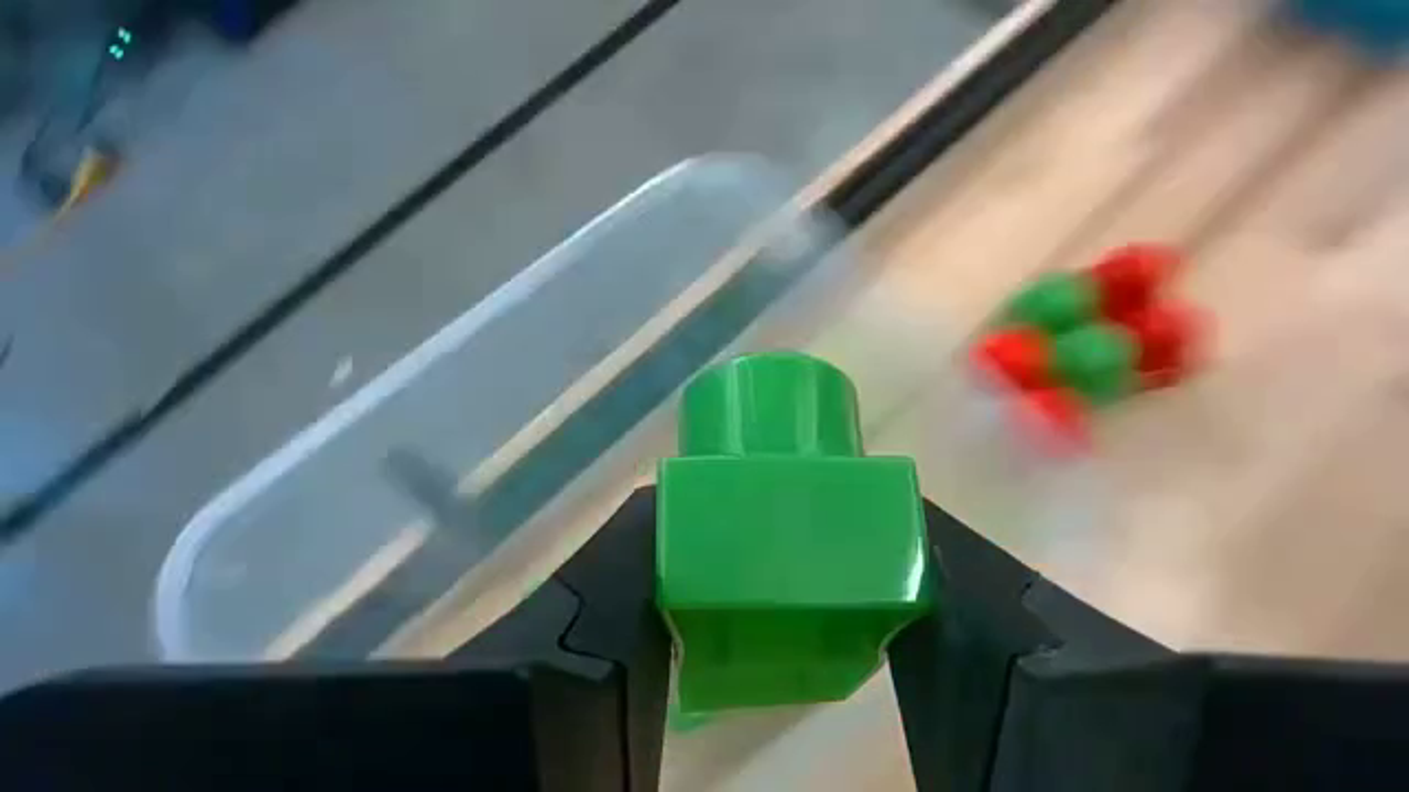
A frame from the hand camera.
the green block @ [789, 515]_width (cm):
3.1
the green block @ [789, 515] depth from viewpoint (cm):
8.3
